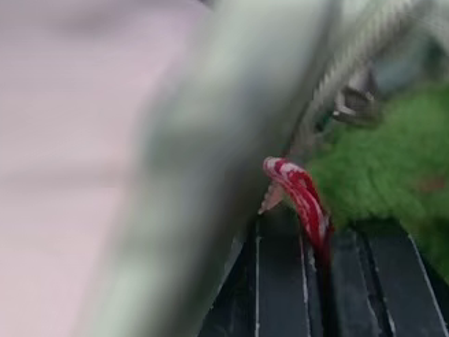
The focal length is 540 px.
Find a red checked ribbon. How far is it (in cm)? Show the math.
Pixel: (290, 176)
Edge pixels: (277, 158), (329, 240)
Apparent span = sqrt((329 - 277)^2 + (240 - 158)^2) = 97 px
True span: about 1.6 cm
Depth = focal length * true span / apparent span = 540 * 1.6 / 97 = 8.9 cm
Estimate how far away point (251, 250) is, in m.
0.075
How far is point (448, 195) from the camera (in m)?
0.089
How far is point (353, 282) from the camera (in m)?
0.070
